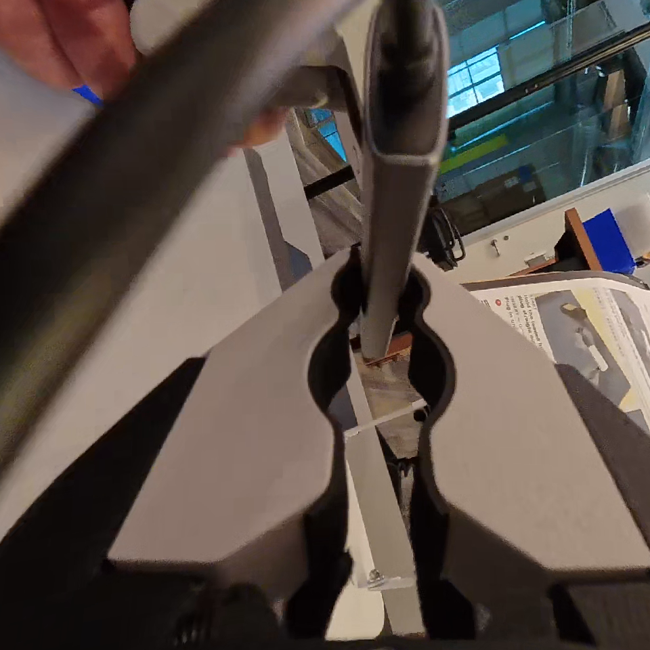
Can you tell me whether the thick dark lead @ (83, 223) or the hub @ (396, 223) is closer to the camera?
[A] the thick dark lead
[B] the hub
[A]
What's the camera's distance to the surface at (531, 454)?
[A] 7.5 cm
[B] 4.6 cm
[A]
Which is closer to the camera if you compare the surface at (463, 456) and the surface at (300, 303)?
[A] the surface at (300, 303)
[B] the surface at (463, 456)
[B]
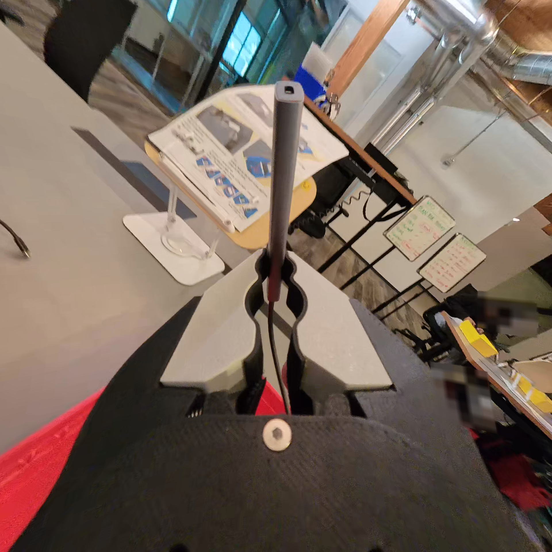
Can you tell me whether the surface at (313, 145) or the slim grey hub @ (284, 167) is closer to the camera?
[A] the surface at (313, 145)
[B] the slim grey hub @ (284, 167)
[B]
What's the camera's distance to the printed sheet @ (227, 167)?
[A] 49.9 cm
[B] 23.5 cm
[C] 5.3 cm
[D] 11.1 cm
[A]
Which is closer to the camera if you compare the surface at (282, 210) and the surface at (20, 311)?
[A] the surface at (282, 210)
[B] the surface at (20, 311)
[A]
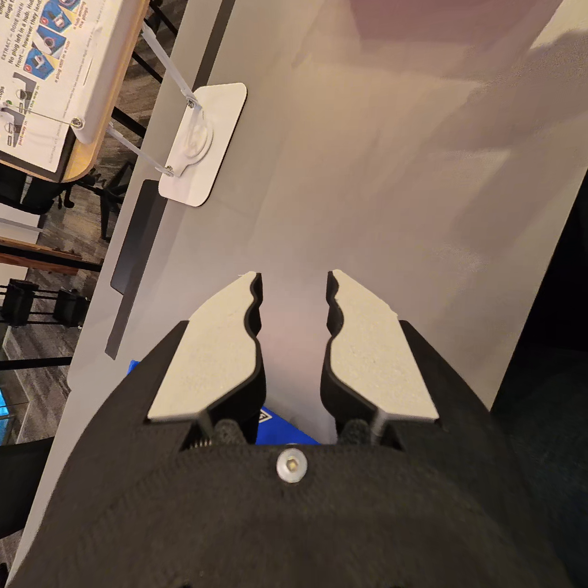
Can you tell me whether the surface at (316, 11) or the instruction board @ (47, 63) is closer to the camera?
[A] the instruction board @ (47, 63)
[B] the surface at (316, 11)
[A]
What's the camera's distance to the grey table @ (350, 190)?
[A] 16.6 cm
[B] 54.2 cm
[C] 30.0 cm
[C]
Which is closer to the camera if you compare the surface at (427, 310) and the surface at (28, 288)?
[A] the surface at (427, 310)
[B] the surface at (28, 288)
[A]
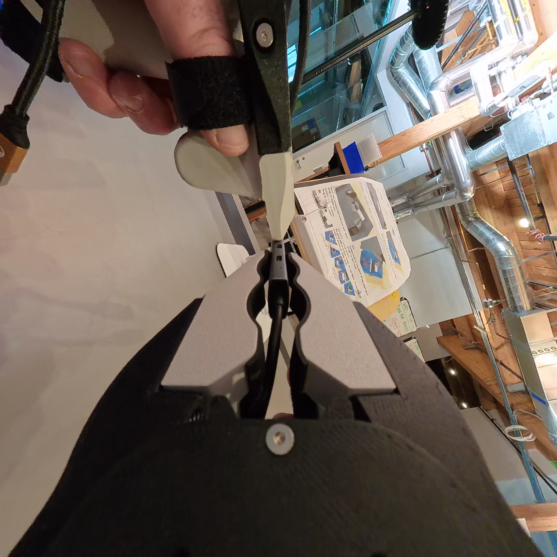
Can you tell me whether the surface at (313, 88) or the hub @ (278, 265) is closer to the camera?
[A] the surface at (313, 88)
[B] the hub @ (278, 265)
[B]
What's the camera's distance to the surface at (464, 544)?
[A] 3.8 cm
[B] 0.9 cm
[C] 1.8 cm
[A]
Which is closer to the camera if you compare the surface at (344, 308) and the surface at (487, 186)?
[A] the surface at (487, 186)
[B] the surface at (344, 308)
[B]
